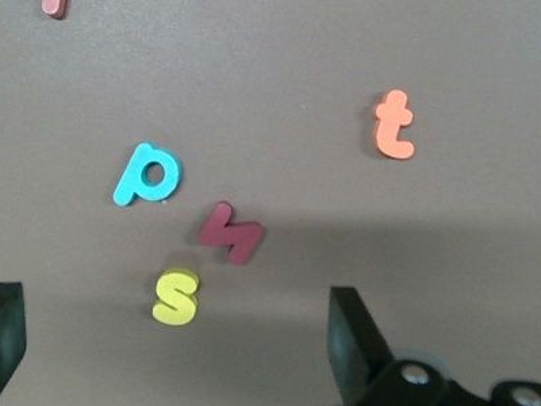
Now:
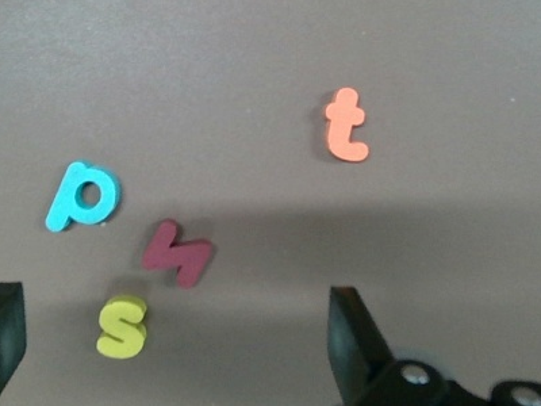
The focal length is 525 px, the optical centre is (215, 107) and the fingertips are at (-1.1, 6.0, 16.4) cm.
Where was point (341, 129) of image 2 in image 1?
[390, 128]
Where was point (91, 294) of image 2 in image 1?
[149, 265]
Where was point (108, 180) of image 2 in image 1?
[172, 162]
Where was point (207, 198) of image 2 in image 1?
[260, 184]
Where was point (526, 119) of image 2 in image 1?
out of view
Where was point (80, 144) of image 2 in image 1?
[147, 127]
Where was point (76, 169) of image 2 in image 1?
[143, 150]
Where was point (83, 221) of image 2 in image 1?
[147, 197]
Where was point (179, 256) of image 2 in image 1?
[231, 235]
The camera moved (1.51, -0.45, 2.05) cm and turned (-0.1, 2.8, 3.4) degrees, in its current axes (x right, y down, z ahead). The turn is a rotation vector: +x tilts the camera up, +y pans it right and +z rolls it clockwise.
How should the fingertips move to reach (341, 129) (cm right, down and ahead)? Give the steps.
Same point in image 1: (390, 128)
Lens distortion: small
Corrected for the turn = (390, 128) rotated by (0.1, -2.8, -3.4) degrees = (363, 117)
Shift in x = 363 - 341 = 22 px
Pixels from centre = 363 - 215 = 148 px
Depth = (focal length * move right - pixels from centre * move ahead) / shift = (525 * 1.51 - 148 * 2.05) / 22 = (792.75 - 303.4) / 22 = 489.35 / 22 = 22.2 cm
Right of the camera = (x - centre x) * depth / focal length = (341 - 215) * 22.2 / 525 = 5.3 cm
Down from the camera = (y - centre y) * depth / focal length = (129 - 107) * 22.2 / 525 = 0.9 cm
Offset = (right, down, depth) - fingertips = (5.3, 0.9, 22.2) - (-1.1, 6.0, 16.4) = (6.4, -5.1, 5.8) cm
Would closing now pinch that exact spot? no
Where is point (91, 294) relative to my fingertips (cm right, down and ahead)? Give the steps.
Same point in image 1: (149, 265)
Lens distortion: small
Corrected for the turn = (149, 265) rotated by (0.1, -2.8, -3.4) degrees = (132, 270)
Shift in x = 132 - 91 = 41 px
Pixels from centre = 132 - 215 = -83 px
Depth = (focal length * move right - pixels from centre * move ahead) / shift = (525 * 1.51 - (-83) * 2.05) / 41 = (792.75 - (-170.15)) / 41 = 962.9 / 41 = 23.5 cm
Right of the camera = (x - centre x) * depth / focal length = (91 - 215) * 23.5 / 525 = -5.6 cm
Down from the camera = (y - centre y) * depth / focal length = (294 - 107) * 23.5 / 525 = 8.4 cm
Offset = (right, down, depth) - fingertips = (-5.6, 8.4, 23.5) - (-1.1, 6.0, 16.4) = (-4.5, 2.4, 7.1) cm
Would closing now pinch that exact spot? no
